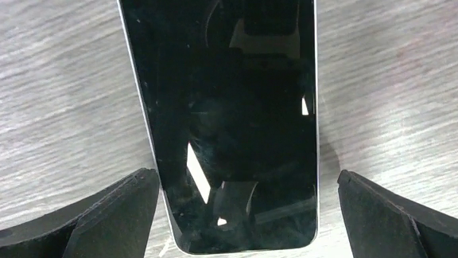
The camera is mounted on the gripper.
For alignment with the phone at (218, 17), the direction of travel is left.
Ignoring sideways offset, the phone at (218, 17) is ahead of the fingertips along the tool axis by 4cm.
